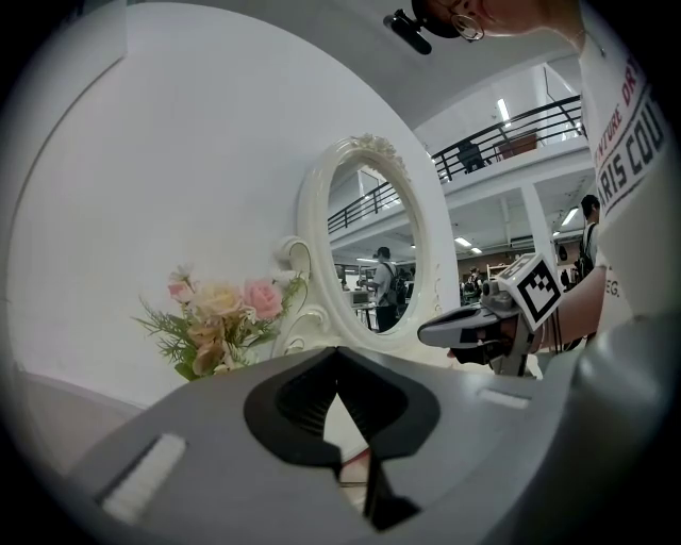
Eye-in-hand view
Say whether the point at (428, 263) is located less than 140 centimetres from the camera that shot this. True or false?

true

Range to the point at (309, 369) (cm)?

7.6

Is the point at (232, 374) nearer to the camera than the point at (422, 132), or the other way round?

point at (232, 374)

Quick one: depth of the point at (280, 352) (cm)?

25.3

